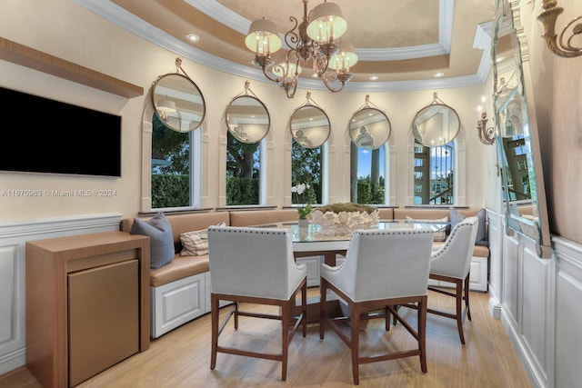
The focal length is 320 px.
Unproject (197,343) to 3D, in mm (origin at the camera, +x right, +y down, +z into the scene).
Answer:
(-738, 1188, 2506)

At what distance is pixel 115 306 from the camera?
2.19m

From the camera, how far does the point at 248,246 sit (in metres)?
1.99

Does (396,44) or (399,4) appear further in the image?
(396,44)

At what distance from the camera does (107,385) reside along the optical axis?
6.44ft

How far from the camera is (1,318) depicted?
2117 millimetres

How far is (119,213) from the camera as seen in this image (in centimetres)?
300

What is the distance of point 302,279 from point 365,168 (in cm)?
317

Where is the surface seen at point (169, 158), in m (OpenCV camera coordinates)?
(-1.44, -0.42, 3.76)

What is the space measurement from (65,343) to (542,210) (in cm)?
274

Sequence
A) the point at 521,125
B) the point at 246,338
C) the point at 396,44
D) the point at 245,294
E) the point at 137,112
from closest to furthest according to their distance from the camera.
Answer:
the point at 521,125 → the point at 245,294 → the point at 246,338 → the point at 137,112 → the point at 396,44

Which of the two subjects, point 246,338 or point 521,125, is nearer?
point 521,125

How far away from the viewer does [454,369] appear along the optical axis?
7.00 feet

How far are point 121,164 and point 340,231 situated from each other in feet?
7.07

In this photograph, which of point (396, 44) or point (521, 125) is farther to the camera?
point (396, 44)

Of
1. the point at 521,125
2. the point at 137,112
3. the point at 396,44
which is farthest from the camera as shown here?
the point at 396,44

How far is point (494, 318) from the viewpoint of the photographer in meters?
2.97

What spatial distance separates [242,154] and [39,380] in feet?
10.4

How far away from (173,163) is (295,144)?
74.7 inches

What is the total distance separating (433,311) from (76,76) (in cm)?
339

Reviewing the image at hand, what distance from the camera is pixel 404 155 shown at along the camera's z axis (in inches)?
194

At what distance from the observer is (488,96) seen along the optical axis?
401 cm

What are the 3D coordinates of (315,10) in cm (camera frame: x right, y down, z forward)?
(17, -129, 222)
